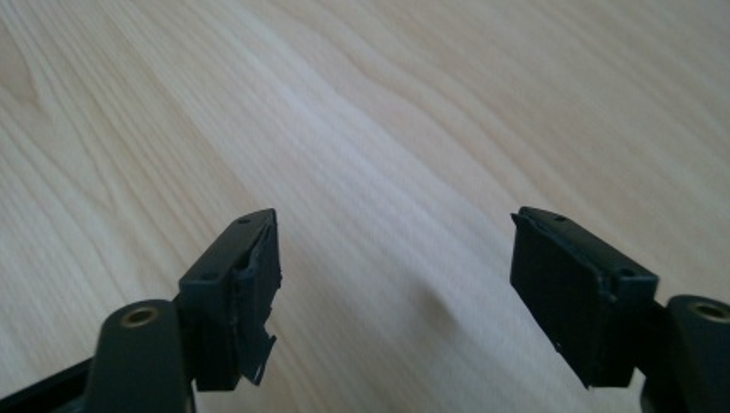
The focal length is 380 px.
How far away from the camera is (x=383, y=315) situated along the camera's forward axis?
0.399 feet

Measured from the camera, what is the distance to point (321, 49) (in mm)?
162

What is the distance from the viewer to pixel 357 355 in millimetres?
116

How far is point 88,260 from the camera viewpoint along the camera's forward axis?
0.375ft

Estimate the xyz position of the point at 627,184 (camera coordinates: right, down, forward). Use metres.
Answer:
(0.112, -0.009, 0.158)

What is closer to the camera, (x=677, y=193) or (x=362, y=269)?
(x=362, y=269)

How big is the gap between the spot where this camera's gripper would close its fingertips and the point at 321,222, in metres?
0.03

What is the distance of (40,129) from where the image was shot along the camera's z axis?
0.13 m

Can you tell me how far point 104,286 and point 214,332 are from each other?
0.07 meters

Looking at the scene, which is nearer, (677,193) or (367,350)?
(367,350)

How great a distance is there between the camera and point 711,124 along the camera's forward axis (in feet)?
0.59

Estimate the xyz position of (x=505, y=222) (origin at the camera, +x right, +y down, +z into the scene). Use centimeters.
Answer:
(5.3, 0.6, 14.2)

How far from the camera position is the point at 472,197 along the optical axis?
144mm

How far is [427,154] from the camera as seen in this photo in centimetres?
14.9

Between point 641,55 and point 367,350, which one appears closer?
point 367,350

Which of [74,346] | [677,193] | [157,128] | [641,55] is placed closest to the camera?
[74,346]

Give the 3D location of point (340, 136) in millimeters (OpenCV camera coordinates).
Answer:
(-9, -27, 146)

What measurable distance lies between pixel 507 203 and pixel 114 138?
146 millimetres

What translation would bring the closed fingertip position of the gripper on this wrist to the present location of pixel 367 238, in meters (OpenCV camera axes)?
(-0.008, 0.005, 0.019)

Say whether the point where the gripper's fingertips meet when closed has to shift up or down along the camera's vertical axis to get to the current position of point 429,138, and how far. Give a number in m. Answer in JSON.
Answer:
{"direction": "up", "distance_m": 0.034}

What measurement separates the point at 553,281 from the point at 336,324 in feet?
0.22

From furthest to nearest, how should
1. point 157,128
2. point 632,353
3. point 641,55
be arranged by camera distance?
point 641,55 > point 157,128 > point 632,353

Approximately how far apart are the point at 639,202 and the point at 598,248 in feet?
0.35

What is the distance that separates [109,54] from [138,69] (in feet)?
0.04

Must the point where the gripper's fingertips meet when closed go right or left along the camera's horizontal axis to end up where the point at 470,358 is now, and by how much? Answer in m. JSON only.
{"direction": "right", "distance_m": 0.026}

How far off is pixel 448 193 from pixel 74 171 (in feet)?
0.43

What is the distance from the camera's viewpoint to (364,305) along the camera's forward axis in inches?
4.80
